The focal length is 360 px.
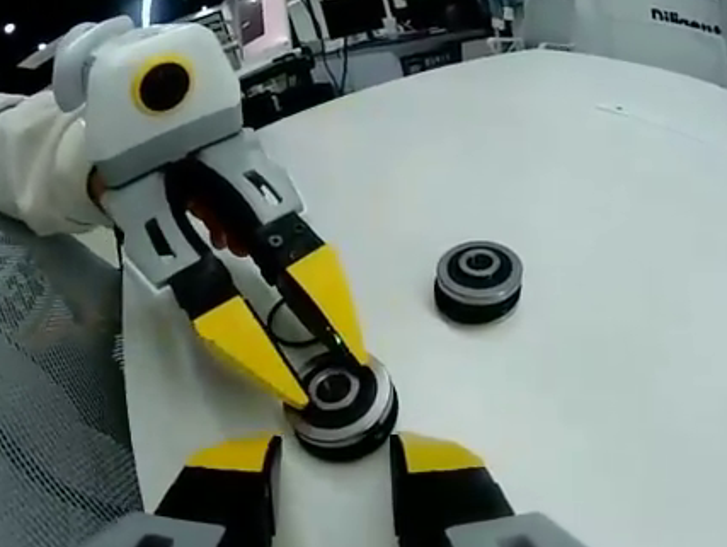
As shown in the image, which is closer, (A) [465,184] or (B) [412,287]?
(B) [412,287]

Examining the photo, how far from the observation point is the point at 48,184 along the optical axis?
0.566 ft

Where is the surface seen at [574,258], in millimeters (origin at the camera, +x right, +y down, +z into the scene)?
(119, -8, 177)

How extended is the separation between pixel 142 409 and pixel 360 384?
12.3 centimetres

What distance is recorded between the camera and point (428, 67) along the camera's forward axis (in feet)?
6.397

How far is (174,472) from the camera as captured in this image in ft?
0.408

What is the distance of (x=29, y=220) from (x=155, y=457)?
20.9 cm

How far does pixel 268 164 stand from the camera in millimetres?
160

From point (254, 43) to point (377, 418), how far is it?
36.68 inches

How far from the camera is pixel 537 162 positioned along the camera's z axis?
27.2 centimetres

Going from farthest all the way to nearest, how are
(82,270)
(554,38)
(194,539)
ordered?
(554,38) > (82,270) > (194,539)

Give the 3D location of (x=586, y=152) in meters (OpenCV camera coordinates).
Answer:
(0.208, -0.108, 0.273)

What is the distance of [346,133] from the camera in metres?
0.437

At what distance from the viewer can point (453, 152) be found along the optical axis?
0.318 m

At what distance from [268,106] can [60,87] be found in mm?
3541

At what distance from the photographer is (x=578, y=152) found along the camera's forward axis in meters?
0.275

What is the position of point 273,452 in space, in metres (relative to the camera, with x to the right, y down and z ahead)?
(-0.026, 0.055, 0.098)

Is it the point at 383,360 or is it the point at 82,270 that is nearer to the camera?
the point at 383,360

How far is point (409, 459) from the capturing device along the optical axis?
0.089 meters

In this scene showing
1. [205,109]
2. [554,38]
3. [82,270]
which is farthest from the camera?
[554,38]

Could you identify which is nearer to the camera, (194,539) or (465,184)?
(194,539)

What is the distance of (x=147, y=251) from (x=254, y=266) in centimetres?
11.3

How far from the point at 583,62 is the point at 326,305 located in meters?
0.927
